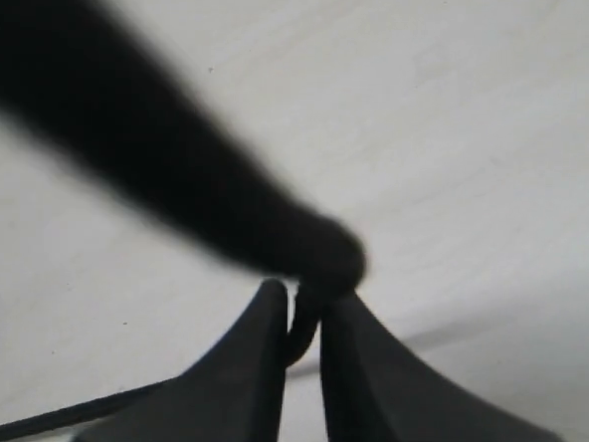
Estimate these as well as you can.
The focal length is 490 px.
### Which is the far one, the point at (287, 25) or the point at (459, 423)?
the point at (287, 25)

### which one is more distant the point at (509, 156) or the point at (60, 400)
the point at (60, 400)

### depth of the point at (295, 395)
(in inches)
8.8 inches

